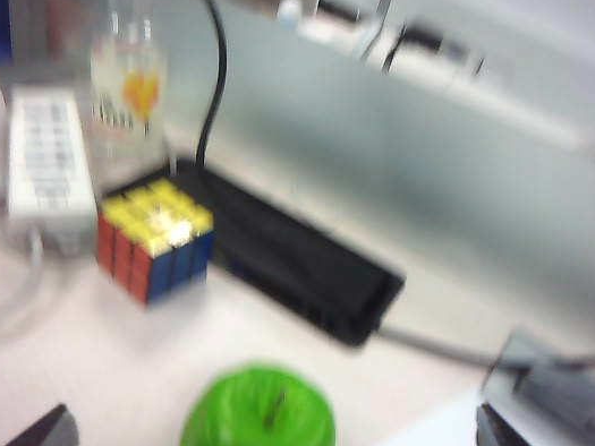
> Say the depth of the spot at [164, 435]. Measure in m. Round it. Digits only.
0.31
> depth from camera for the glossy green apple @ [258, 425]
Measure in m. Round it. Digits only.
0.25
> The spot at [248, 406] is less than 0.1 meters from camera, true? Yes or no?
no
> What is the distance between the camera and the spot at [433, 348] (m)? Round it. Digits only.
0.41
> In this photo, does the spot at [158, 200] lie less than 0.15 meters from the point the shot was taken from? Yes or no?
no
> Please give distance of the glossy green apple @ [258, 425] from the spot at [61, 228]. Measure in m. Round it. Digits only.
0.22
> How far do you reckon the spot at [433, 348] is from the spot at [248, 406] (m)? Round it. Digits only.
0.20
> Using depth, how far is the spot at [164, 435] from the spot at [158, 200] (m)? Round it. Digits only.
0.16
